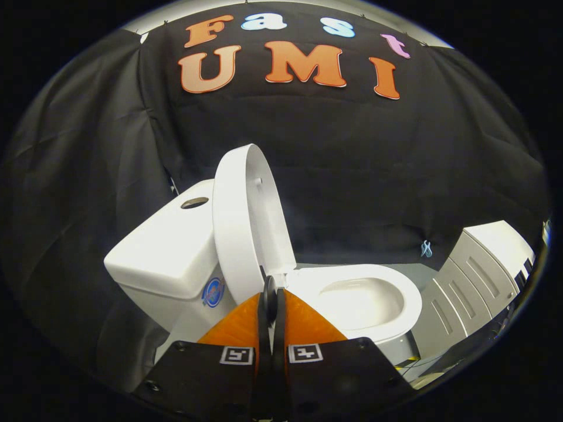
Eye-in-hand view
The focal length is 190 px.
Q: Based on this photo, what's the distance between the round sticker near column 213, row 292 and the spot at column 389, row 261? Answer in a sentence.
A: The Euclidean distance from the round sticker near column 213, row 292 to the spot at column 389, row 261 measures 59.7 inches.
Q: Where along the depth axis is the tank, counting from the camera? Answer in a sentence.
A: The tank sits 7.5 inches from the camera.
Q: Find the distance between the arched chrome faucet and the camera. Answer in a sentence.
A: I can't tell, because I don't see any arched chrome faucet.
